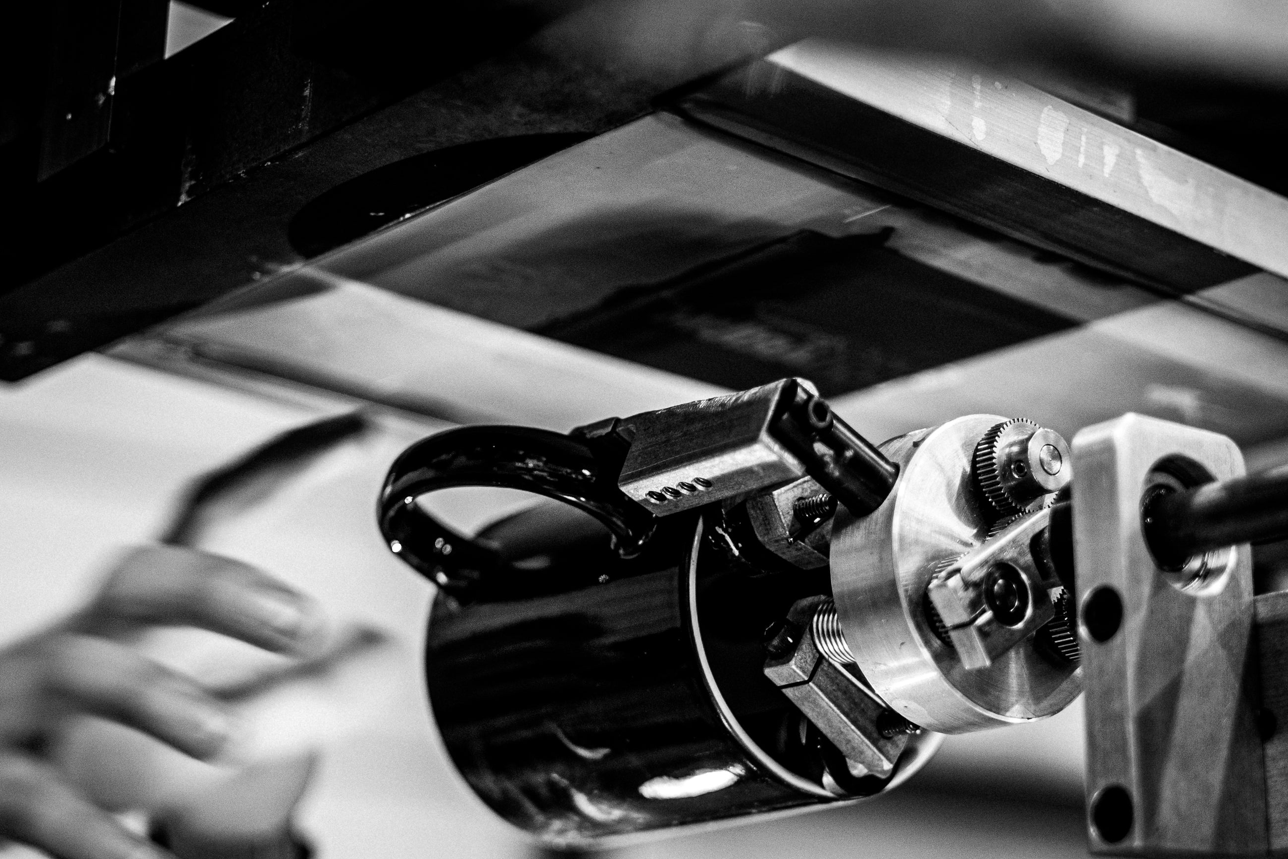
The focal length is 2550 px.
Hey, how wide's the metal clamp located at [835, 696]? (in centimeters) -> Roughly 2.2 cm.
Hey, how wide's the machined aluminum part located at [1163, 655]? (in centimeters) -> Roughly 5.1 cm.
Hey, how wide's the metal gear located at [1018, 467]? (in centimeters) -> Roughly 3.4 cm.
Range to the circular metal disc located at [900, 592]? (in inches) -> Roughly 32.8 in.
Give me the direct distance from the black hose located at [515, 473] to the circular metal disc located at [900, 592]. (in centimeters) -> Roughly 15.0 cm.
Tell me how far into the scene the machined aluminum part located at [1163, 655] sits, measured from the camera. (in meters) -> Roughly 0.785 m.
